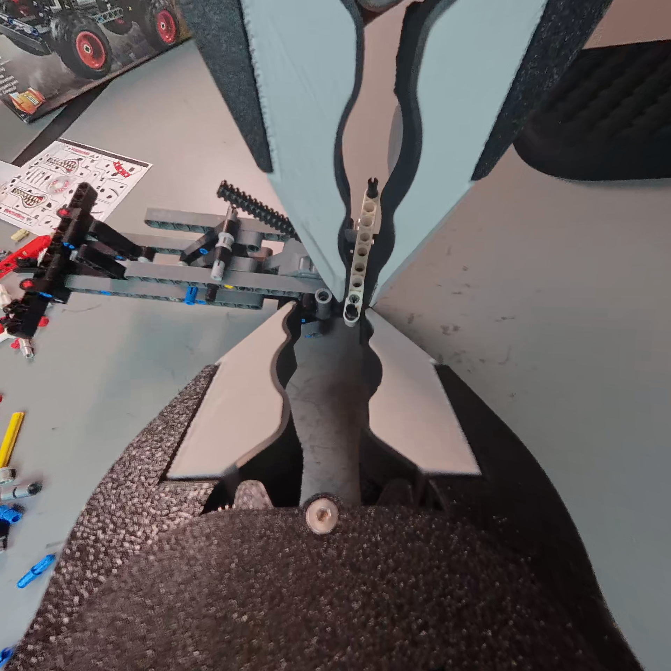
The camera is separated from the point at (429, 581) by four centimetres.
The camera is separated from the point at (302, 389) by seventeen centimetres.
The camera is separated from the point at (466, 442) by seven centimetres.
